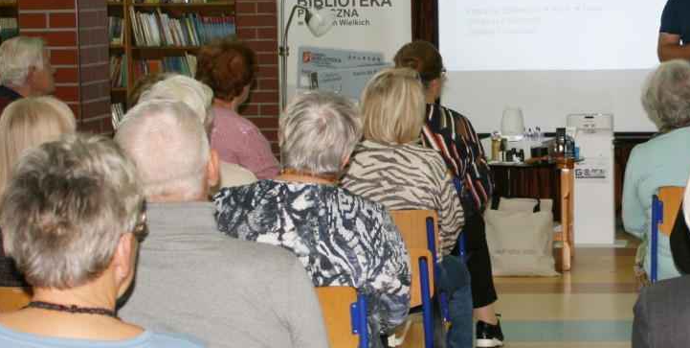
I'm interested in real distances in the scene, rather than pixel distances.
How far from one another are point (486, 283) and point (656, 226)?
3.99ft

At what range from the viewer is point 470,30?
320 inches

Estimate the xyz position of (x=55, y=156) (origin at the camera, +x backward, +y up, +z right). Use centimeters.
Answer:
(-170, 3, -43)

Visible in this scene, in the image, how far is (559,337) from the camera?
16.6 ft

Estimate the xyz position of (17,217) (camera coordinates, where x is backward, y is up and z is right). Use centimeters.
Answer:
(-167, -6, -48)

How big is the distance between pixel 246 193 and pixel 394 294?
0.44m

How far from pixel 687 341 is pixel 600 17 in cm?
633

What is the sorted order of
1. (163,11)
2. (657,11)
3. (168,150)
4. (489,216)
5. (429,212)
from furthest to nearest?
1. (163,11)
2. (657,11)
3. (489,216)
4. (429,212)
5. (168,150)

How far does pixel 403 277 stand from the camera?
109 inches

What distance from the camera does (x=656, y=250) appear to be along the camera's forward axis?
12.4ft

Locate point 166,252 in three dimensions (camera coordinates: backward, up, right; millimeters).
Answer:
(-2136, -149, -336)

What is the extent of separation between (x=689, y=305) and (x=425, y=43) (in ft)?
10.0

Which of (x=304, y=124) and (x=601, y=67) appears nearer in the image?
(x=304, y=124)

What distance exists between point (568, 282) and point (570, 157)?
3.13ft

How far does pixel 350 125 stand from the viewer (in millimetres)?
2840

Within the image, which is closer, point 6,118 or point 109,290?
point 109,290

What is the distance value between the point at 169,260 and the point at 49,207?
49cm

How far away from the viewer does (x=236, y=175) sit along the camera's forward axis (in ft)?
12.1

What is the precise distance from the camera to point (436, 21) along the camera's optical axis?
8.16 meters

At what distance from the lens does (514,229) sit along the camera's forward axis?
252 inches

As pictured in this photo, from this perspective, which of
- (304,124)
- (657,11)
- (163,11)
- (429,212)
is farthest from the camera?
(163,11)

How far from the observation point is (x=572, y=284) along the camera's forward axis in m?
6.13

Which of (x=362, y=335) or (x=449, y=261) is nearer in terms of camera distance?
(x=362, y=335)
